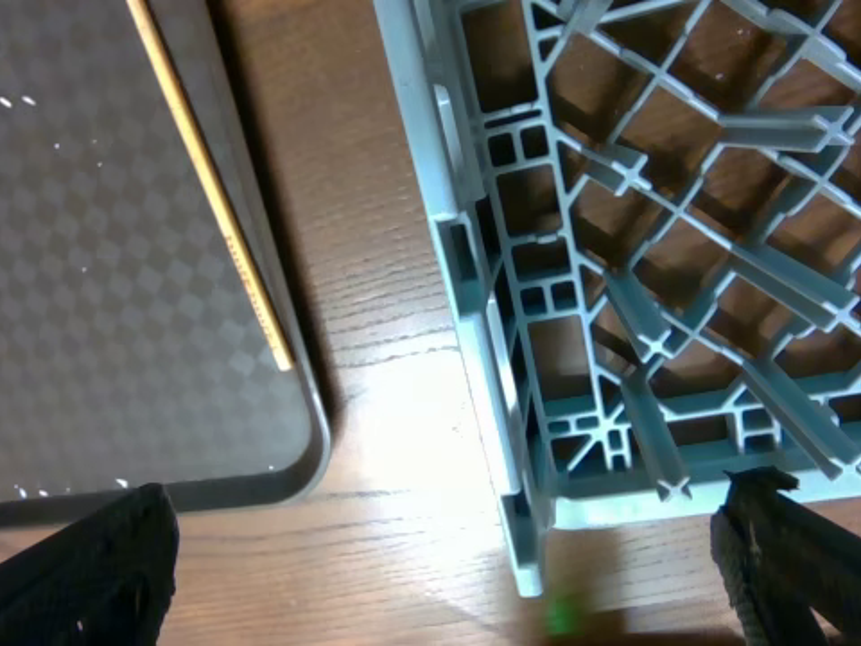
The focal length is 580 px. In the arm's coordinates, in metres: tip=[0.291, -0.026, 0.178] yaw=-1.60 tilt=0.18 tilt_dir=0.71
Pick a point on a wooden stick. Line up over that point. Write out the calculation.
Wooden stick: at (264, 304)
Spot straight below the gripper: (473, 349)
Error right in the image ≈ -0.111 m
Error up in the image ≈ -0.016 m, ignoring height (the point only appears above the landing spot because of the viewpoint)
Image right, in the arm's axes = (cos(yaw), sin(yaw)) = (cos(-1.60), sin(-1.60)) = (-0.029, -1.000)
Image up, in the arm's axes = (-sin(yaw), cos(yaw)) = (1.000, -0.029)
Move = error right × image right + error up × image up = -0.111 × (-0.029, -1.000) + (-0.016) × (1.000, -0.029) = (-0.013, 0.111) m
New position = tip + move = (0.291, -0.026) + (-0.013, 0.111) = (0.278, 0.085) m
Length of the move = √((-0.013)² + 0.111²) = 0.112 m
Lined up before the move (within 0.02 m)? 0.112 ≥ 0.02, so no
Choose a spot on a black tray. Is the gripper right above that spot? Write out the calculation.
Black tray: at (76, 377)
Spot straight below the gripper: (473, 349)
Error right in the image ≈ -0.228 m
Error up in the image ≈ -0.065 m
Image right, in the arm's axes = (cos(yaw), sin(yaw)) = (cos(-1.60), sin(-1.60)) = (-0.029, -1.000)
Image up, in the arm's axes = (-sin(yaw), cos(yaw)) = (1.000, -0.029)
Move = error right × image right + error up × image up = -0.228 × (-0.029, -1.000) + (-0.065) × (1.000, -0.029) = (-0.058, 0.230) m
New position = tip + move = (0.291, -0.026) + (-0.058, 0.230) = (0.233, 0.204) m
Length of the move = √((-0.058)² + 0.230²) = 0.237 m
Lined up (within 0.02 m)? 0.237 ≥ 0.02, so no
